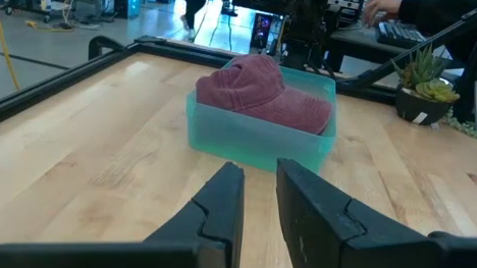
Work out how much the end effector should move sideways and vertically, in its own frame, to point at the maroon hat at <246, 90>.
right 14 millimeters / down 70 millimeters
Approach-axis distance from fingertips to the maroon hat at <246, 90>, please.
328 millimeters
